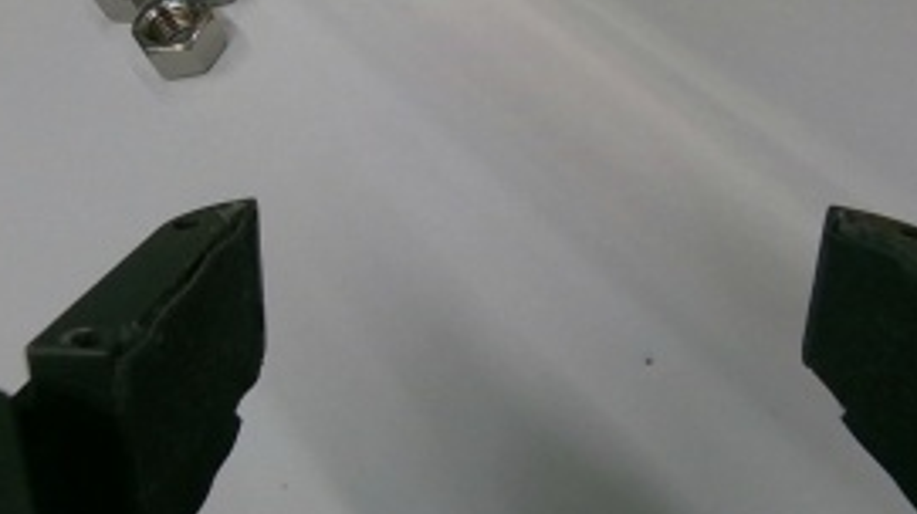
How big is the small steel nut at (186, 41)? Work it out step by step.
True size: about 2.5 cm
Opposite edges: (150, 5), (212, 67)
Size in pixels = sqrt((212 - 150)^2 + (67 - 5)^2) = 88 px
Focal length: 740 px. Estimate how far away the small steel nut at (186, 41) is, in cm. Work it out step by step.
Depth = focal length * true size / size in pixels = 740 * 2.5 / 88 = 21.0 cm
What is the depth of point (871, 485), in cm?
13.4
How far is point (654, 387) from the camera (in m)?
0.147
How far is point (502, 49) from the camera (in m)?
0.194
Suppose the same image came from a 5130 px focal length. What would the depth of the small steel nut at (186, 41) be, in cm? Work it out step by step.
Depth = focal length * true size / size in pixels = 5130 * 2.5 / 88 = 145.7 cm
